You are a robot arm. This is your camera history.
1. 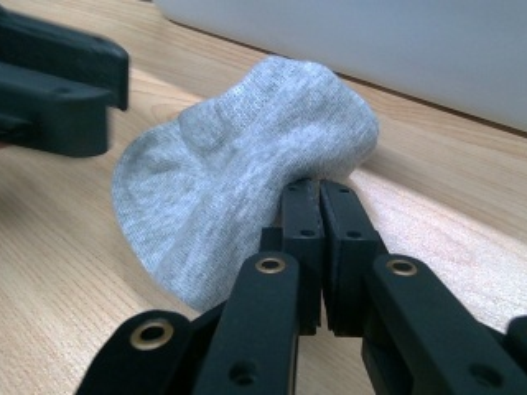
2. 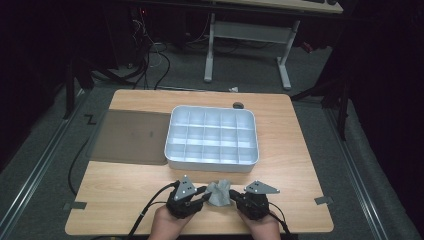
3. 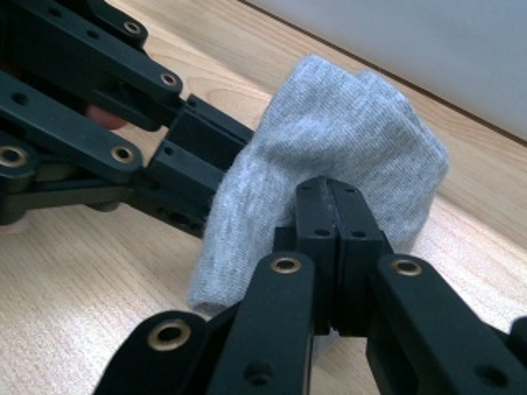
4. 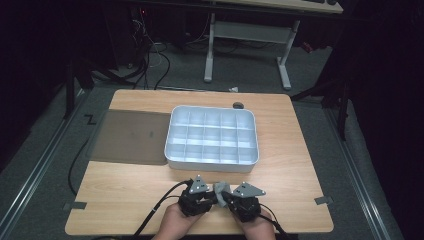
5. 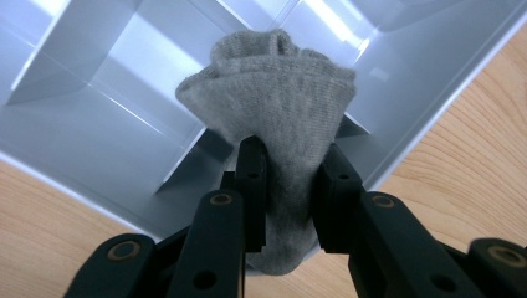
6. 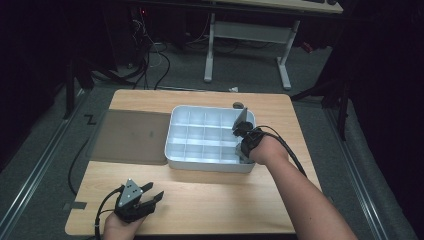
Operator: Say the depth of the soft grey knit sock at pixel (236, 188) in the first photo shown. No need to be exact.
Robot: 9 centimeters
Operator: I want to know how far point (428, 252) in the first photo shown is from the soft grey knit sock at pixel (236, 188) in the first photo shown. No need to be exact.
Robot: 7 centimeters
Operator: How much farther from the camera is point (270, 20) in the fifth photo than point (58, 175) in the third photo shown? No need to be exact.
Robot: 7 centimeters
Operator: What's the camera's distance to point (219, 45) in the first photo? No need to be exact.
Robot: 22 centimeters
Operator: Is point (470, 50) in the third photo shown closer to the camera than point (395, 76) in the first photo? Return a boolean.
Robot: true
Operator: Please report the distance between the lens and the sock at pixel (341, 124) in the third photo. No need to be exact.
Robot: 8 centimeters
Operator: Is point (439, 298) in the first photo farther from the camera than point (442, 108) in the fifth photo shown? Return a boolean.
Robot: false
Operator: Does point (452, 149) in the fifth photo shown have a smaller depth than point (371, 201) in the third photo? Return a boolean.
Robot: false
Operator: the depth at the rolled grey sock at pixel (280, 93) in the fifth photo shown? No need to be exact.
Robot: 8 centimeters
